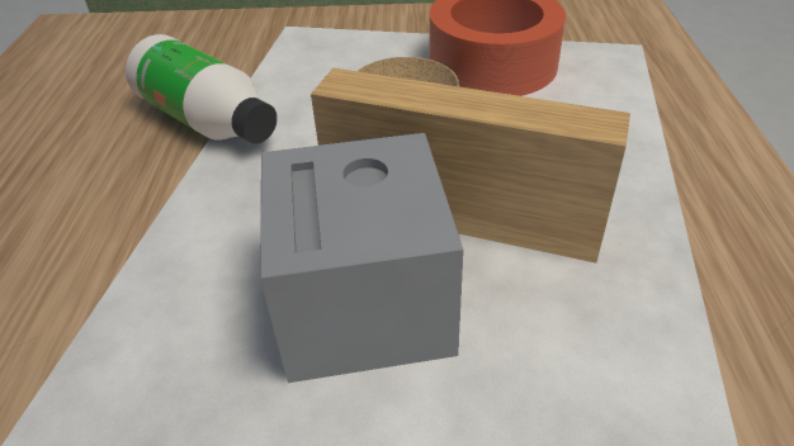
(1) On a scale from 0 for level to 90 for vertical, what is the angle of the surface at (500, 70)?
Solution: 90°.
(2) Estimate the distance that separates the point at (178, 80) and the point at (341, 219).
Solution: 23 centimetres.
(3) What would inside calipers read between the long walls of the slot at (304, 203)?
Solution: 1 centimetre.
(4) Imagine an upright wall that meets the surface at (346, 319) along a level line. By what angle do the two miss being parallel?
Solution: 0°.
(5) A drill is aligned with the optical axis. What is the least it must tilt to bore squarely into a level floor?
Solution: 46°.
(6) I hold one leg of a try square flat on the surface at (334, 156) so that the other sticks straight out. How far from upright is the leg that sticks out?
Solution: 0°.
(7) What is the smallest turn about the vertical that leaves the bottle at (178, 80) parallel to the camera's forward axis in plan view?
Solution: 47°.
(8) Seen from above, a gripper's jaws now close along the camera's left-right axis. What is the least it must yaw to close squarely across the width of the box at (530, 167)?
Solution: 69°.
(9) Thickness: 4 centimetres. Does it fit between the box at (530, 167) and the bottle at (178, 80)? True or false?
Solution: True.
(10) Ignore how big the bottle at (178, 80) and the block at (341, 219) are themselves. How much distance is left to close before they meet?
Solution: 10 centimetres.
